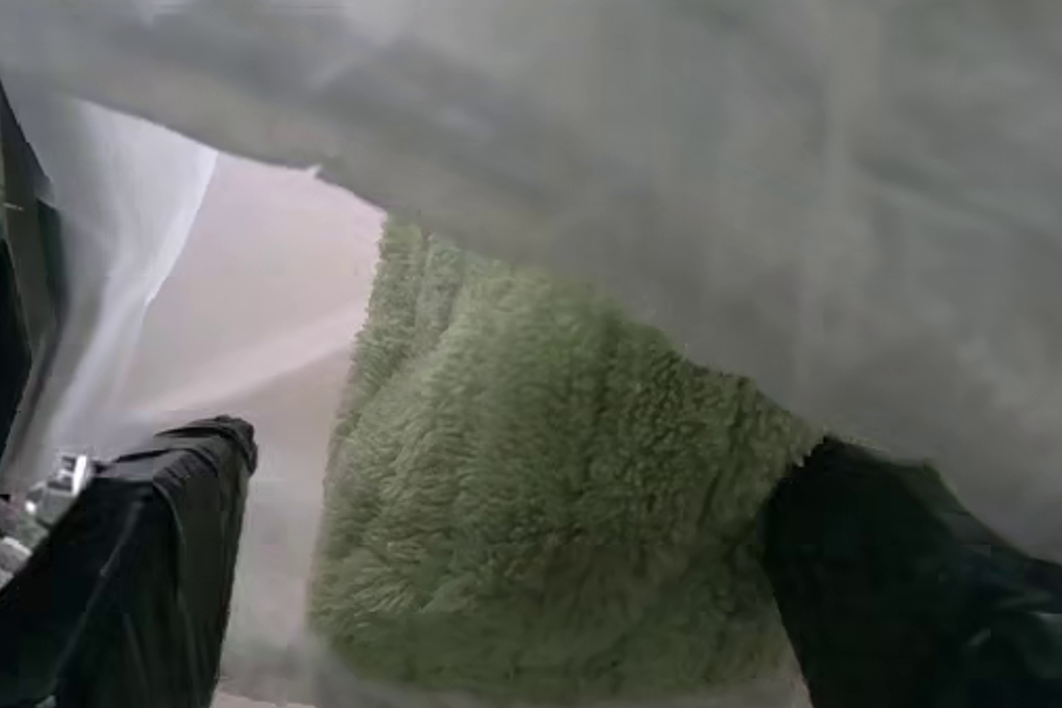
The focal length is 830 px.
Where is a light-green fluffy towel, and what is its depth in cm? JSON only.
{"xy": [549, 487], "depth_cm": 8.3}
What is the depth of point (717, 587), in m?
0.088
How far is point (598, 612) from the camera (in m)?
0.087
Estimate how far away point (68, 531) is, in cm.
6.4
